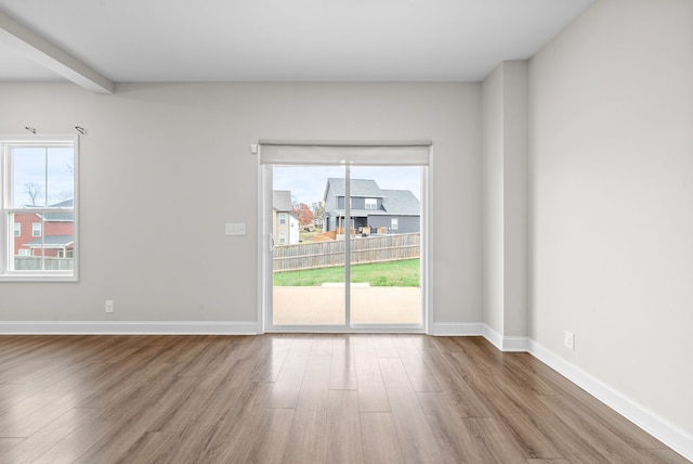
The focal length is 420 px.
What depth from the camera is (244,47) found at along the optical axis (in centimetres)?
372

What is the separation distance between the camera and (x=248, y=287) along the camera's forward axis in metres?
4.66

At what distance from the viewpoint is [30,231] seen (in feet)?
15.7

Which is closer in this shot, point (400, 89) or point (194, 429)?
point (194, 429)

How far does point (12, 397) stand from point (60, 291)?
1.98m

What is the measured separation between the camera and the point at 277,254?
480 centimetres

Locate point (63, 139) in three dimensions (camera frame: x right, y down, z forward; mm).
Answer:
(-3120, -1020, 4668)

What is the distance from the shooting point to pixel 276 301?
4.81 meters

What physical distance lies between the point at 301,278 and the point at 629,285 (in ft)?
10.3

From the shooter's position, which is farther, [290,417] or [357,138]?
[357,138]

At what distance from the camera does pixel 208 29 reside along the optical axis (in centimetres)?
340

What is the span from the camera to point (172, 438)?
7.73ft

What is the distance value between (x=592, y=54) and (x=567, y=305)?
190 centimetres

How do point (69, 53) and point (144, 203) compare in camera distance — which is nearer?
point (69, 53)

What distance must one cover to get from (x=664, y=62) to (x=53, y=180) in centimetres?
564

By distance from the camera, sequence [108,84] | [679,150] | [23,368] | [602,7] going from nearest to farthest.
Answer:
[679,150] → [602,7] → [23,368] → [108,84]

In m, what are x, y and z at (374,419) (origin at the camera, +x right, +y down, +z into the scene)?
(0.17, 1.14, 2.59)

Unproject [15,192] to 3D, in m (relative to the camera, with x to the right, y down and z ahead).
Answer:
(-3.72, -0.44, 4.77)

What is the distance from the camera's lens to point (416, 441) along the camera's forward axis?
2.32m

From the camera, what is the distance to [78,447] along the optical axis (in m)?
2.25

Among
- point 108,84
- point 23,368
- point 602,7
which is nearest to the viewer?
point 602,7

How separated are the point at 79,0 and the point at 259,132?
6.51 feet

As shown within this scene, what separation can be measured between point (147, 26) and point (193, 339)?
2952 millimetres
